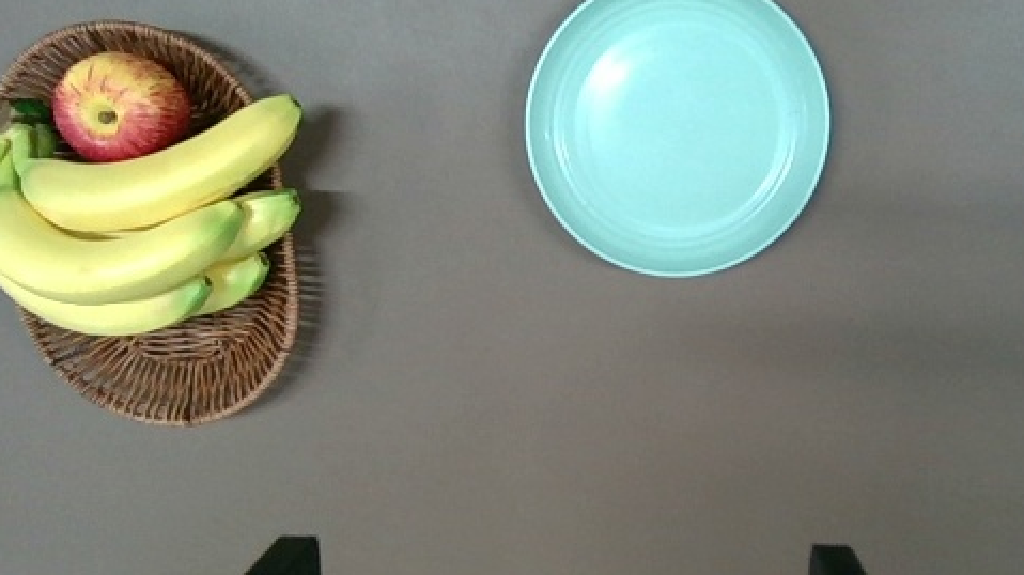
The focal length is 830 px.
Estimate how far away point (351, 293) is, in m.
0.598
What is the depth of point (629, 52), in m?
0.550
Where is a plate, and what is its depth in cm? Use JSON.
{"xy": [676, 118], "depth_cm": 55.9}
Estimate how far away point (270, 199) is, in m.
0.524
